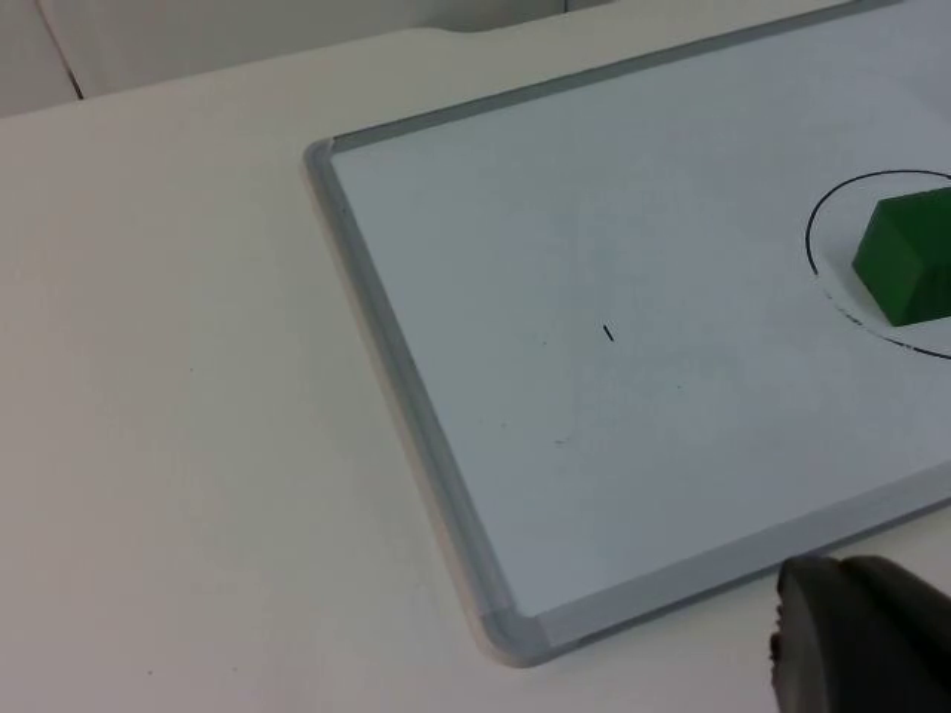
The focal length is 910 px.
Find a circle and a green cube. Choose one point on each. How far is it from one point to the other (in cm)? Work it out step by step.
Circle: at (840, 216), depth ≈ 56.2 cm
Green cube: at (902, 259), depth ≈ 48.3 cm
Difference in the image plane ≈ 3.6 cm
Depth difference = 56.2 - 48.3 = 7.9 cm
Straight-line distance = sqrt(difference in the image plane^2 + depth difference^2) = sqrt(3.6^2 + 7.9^2) = 8.7 cm
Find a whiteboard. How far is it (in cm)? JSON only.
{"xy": [661, 397], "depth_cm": 48.1}
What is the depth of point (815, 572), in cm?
11.2
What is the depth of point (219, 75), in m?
0.704
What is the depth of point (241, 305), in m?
0.543
